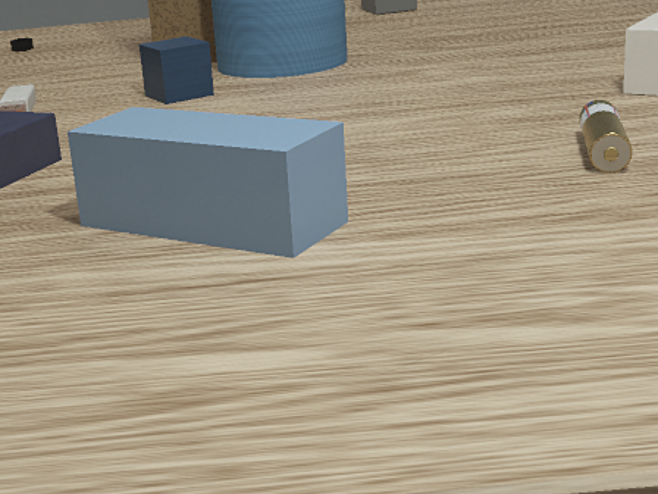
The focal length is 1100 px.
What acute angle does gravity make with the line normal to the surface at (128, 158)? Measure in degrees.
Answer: 90
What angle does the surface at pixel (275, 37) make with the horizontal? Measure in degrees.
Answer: 90
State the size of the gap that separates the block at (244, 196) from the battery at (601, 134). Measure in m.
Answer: 0.092
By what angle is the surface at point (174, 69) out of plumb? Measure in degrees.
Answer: 0
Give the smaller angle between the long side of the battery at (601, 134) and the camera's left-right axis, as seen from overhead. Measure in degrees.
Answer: 82
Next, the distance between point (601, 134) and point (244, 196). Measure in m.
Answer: 0.134
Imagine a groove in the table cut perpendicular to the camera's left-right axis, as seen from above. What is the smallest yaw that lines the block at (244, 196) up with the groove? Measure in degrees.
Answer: 60
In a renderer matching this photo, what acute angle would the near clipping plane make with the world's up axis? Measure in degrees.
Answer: 20
